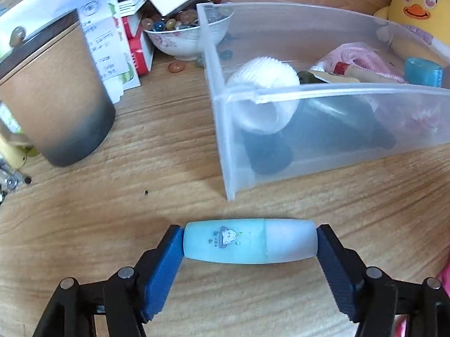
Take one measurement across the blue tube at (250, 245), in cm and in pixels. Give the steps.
Actual span ≈ 2.4 cm
Endpoints: (250, 218), (250, 264)
Apparent span = 264 - 218 = 46 px
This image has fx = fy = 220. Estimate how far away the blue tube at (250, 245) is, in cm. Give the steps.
Depth = focal length × actual span / apparent span = 220 × 2.4 / 46 = 11.5 cm
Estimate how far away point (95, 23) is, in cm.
12.9
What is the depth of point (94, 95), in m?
0.14
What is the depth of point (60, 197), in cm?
13.1
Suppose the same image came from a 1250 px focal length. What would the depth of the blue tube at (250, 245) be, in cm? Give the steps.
Depth = focal length × actual span / apparent span = 1250 × 2.4 / 46 = 65.2 cm
